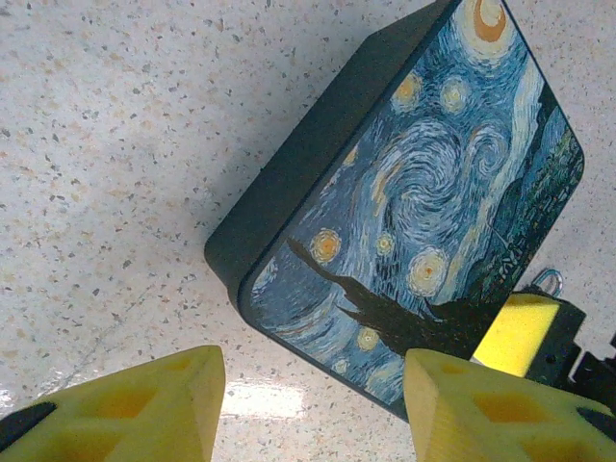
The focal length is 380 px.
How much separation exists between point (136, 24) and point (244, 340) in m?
0.169

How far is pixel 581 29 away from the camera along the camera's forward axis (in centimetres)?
29.9

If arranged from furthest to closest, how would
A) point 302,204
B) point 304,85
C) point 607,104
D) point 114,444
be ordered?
1. point 607,104
2. point 304,85
3. point 302,204
4. point 114,444

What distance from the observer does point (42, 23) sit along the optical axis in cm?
15.3

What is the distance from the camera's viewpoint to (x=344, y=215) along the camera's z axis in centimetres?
14.3

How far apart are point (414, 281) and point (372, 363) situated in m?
0.040

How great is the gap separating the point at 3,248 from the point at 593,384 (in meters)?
0.296

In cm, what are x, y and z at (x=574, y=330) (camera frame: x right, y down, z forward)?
(15.2, 5.7, 21.2)

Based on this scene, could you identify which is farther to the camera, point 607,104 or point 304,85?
point 607,104

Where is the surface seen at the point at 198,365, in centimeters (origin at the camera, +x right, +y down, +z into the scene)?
(-2.3, 2.8, 7.9)

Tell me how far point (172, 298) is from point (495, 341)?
18.4 centimetres

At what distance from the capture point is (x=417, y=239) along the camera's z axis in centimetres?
16.1

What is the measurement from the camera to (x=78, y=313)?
17.7cm

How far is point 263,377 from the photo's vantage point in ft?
0.739

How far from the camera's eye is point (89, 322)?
0.179m

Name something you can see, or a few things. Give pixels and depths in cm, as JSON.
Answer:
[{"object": "padlock", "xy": [549, 281], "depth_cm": 33.7}]

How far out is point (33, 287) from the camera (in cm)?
16.7
